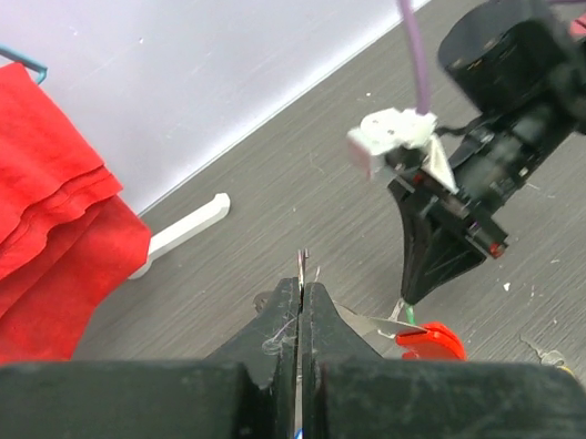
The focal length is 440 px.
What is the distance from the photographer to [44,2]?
1.867 ft

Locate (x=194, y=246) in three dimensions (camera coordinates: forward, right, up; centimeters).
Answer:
(70.4, -15.8, -4.4)

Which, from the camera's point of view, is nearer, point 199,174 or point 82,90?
point 82,90

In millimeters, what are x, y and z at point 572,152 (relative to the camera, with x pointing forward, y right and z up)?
(579, 378, 91)

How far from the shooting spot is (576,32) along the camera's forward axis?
2.115 feet

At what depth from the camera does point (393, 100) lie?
0.746 metres

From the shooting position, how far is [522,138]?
30.8 cm

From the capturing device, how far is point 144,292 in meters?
0.685

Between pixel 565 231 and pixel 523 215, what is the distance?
0.052m

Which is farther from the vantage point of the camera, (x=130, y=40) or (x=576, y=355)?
(x=130, y=40)

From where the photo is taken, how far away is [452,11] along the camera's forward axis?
82.9cm

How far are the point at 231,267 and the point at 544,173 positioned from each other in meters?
0.458

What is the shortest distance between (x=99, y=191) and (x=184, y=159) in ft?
1.161

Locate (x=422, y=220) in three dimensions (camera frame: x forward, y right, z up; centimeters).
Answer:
(32.3, 9.7, -0.1)

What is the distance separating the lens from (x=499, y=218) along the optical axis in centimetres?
55.8

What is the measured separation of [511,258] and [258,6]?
54.6cm

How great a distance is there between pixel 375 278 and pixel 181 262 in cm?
31.3

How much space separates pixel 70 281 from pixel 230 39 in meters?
0.463

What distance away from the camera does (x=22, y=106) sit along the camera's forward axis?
39.6 centimetres

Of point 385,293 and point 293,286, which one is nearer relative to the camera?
point 293,286

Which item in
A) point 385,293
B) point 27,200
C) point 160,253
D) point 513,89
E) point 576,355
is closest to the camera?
point 513,89

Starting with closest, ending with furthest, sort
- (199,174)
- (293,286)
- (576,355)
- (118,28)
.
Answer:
1. (293,286)
2. (576,355)
3. (118,28)
4. (199,174)

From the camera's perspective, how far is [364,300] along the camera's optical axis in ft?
1.823
